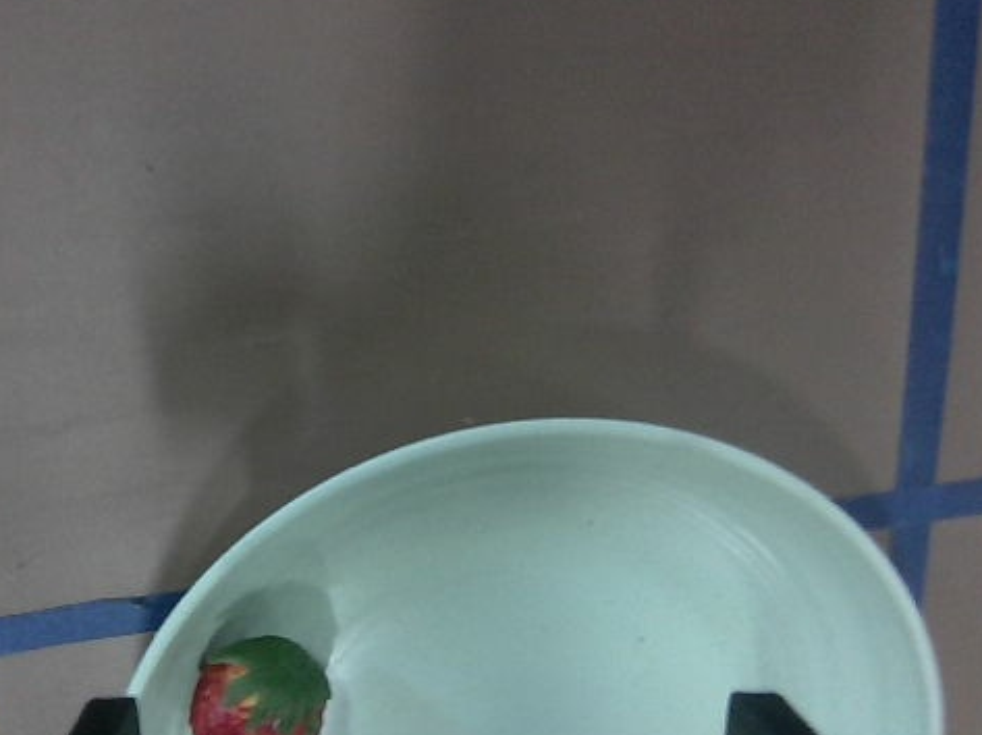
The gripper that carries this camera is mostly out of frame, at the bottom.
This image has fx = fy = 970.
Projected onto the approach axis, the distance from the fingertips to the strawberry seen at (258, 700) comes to 0.049 m.
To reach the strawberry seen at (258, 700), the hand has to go left.
